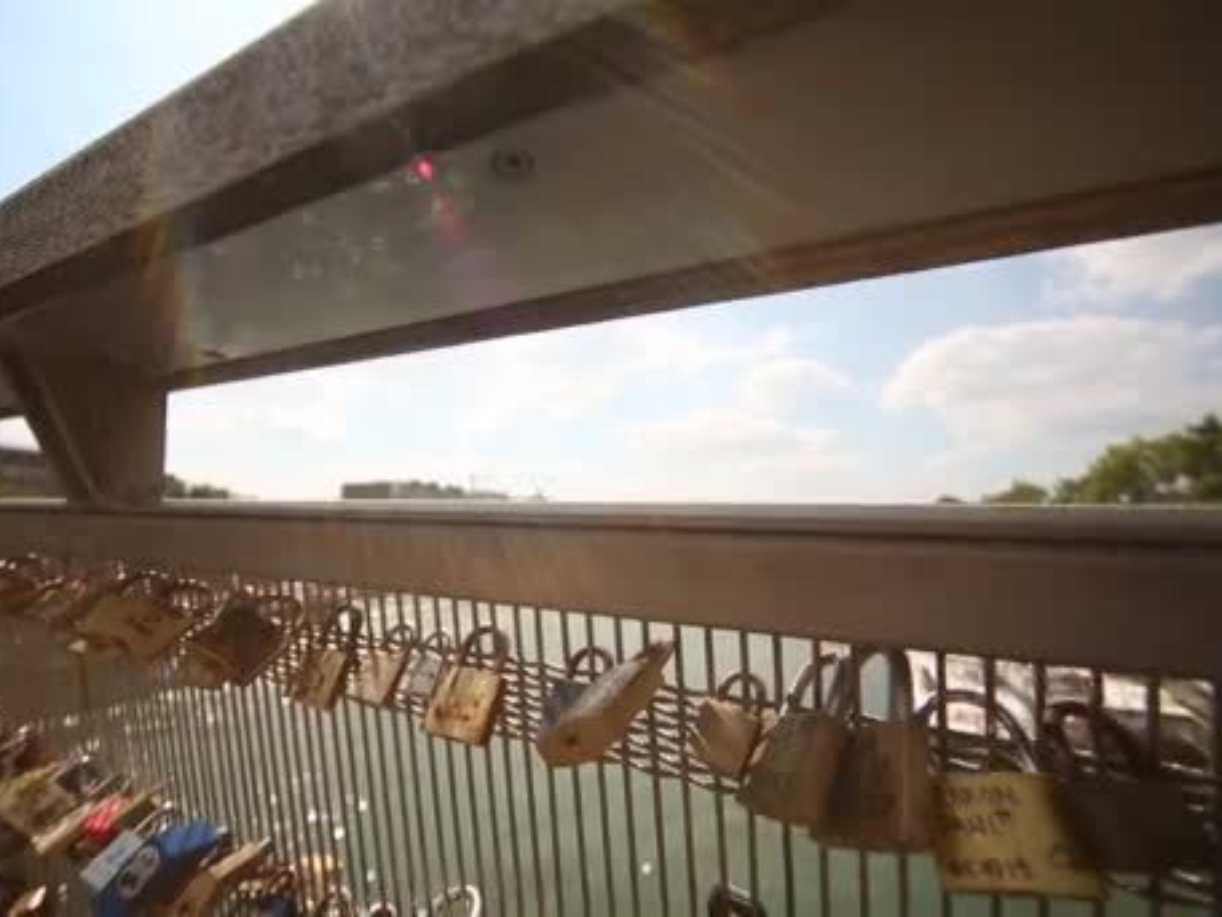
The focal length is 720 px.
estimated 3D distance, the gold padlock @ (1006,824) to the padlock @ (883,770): 3.6 cm
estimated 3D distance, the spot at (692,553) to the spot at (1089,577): 13.5 cm
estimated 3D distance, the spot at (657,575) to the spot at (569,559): 4.6 cm
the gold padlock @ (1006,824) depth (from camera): 22.3 cm
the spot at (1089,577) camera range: 23.2 cm
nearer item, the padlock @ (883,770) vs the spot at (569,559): the padlock @ (883,770)
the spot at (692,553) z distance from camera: 30.3 cm
